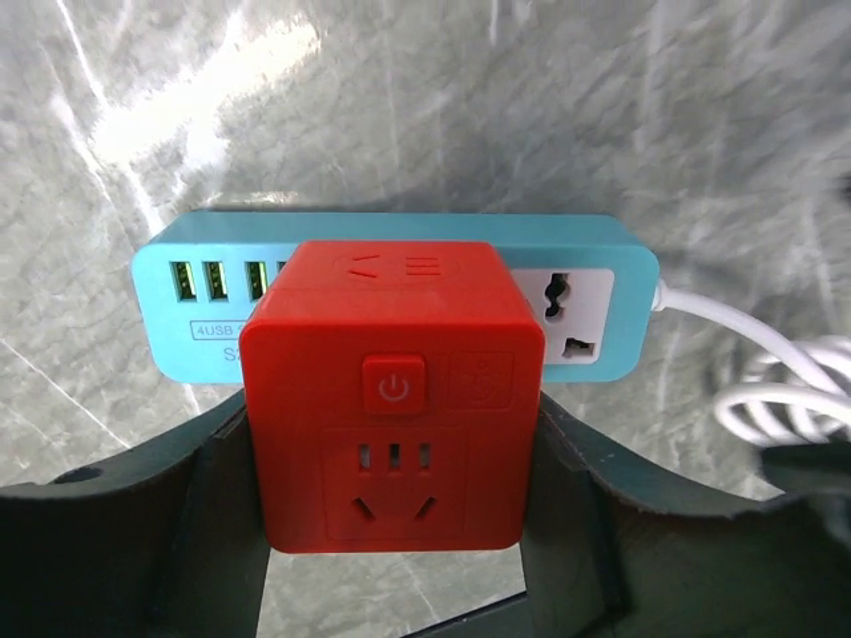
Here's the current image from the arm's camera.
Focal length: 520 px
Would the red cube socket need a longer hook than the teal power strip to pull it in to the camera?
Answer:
no
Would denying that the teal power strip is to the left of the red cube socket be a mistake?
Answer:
yes
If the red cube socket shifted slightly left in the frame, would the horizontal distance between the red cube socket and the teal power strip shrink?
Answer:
yes
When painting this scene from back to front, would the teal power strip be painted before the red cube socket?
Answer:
yes
